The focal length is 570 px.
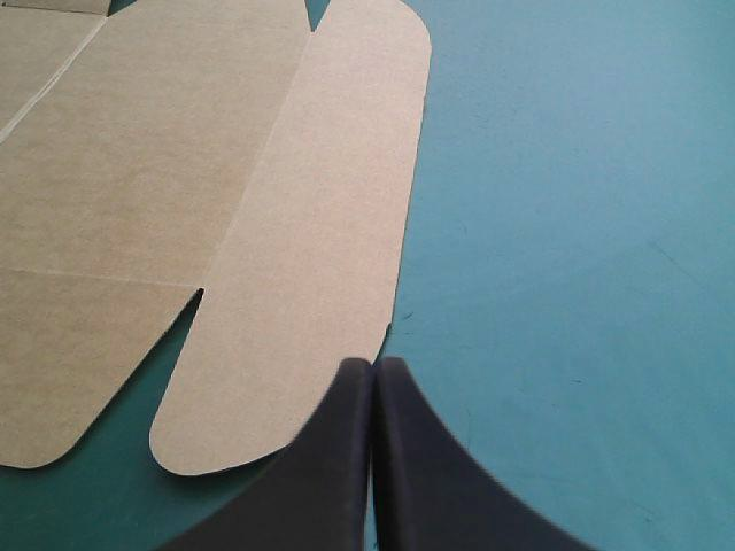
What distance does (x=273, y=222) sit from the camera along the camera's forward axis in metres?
0.342

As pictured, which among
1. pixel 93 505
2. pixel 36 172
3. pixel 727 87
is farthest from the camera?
pixel 727 87

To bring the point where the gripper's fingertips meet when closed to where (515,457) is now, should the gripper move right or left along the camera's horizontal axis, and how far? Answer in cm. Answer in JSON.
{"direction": "right", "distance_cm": 6.4}

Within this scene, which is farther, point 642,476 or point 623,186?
point 623,186

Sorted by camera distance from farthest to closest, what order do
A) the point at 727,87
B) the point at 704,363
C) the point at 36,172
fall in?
the point at 727,87, the point at 36,172, the point at 704,363

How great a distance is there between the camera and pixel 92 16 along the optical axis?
1.631ft

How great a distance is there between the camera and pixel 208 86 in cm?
43.3

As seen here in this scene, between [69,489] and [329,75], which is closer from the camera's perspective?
[69,489]

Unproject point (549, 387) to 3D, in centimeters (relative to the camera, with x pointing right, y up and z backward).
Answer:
(8.8, -6.7, -27.4)

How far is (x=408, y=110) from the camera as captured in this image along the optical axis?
41.8 centimetres

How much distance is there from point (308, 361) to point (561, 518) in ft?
0.426

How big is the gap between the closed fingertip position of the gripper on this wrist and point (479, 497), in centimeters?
5.3

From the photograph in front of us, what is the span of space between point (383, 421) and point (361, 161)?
29.9 cm

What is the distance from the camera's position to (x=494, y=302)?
306 millimetres

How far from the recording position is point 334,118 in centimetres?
41.0

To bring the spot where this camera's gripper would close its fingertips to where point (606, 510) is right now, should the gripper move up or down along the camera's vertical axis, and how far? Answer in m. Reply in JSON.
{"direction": "down", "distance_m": 0.077}

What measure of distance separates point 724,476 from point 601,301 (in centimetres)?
9.7

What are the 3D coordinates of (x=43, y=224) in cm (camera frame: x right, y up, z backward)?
(-19.0, 1.4, -33.6)

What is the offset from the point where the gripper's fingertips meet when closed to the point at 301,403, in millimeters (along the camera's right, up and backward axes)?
(-32, -40, -143)

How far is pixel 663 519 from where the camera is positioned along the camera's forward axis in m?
0.236

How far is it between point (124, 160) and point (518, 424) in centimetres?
29.1

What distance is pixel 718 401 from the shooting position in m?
0.271

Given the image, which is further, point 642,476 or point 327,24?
point 327,24

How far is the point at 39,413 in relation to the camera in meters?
0.260

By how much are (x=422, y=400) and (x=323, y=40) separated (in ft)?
1.424

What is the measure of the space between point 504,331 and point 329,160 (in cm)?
16.5

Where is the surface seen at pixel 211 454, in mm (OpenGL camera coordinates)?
(-67, -90, -249)
